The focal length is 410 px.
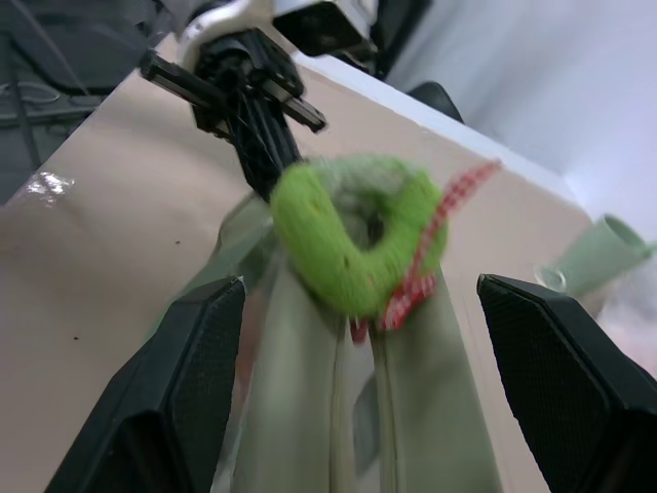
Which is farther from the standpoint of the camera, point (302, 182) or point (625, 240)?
point (625, 240)

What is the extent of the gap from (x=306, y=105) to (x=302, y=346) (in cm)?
16.4

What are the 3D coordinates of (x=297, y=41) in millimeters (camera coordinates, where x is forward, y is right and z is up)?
(216, -15, 111)

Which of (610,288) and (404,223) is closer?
(404,223)

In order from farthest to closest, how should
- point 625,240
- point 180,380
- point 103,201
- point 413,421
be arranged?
point 625,240 > point 103,201 > point 413,421 > point 180,380

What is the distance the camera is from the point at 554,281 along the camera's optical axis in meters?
0.501

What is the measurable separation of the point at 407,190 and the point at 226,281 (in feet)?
0.213

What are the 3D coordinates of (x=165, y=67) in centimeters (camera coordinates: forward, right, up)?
(17.8, -7.0, 8.0)

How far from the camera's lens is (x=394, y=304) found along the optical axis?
0.388 ft

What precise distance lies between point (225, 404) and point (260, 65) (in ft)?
0.538

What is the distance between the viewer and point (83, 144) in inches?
12.37

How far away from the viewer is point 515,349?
0.086 meters

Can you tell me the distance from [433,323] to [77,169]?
0.957 feet

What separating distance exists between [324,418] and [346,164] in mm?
75

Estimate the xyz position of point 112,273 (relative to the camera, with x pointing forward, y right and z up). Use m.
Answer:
(0.259, -0.136, -0.016)

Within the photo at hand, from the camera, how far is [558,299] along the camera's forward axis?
0.257 ft

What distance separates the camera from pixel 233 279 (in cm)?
9.8

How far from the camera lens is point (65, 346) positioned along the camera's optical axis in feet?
0.716

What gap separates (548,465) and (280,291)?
0.246 ft

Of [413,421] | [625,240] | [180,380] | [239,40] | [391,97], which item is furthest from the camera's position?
[391,97]

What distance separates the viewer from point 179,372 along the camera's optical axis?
6.4 cm

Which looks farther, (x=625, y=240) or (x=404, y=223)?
(x=625, y=240)

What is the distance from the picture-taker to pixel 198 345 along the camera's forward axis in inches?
2.75
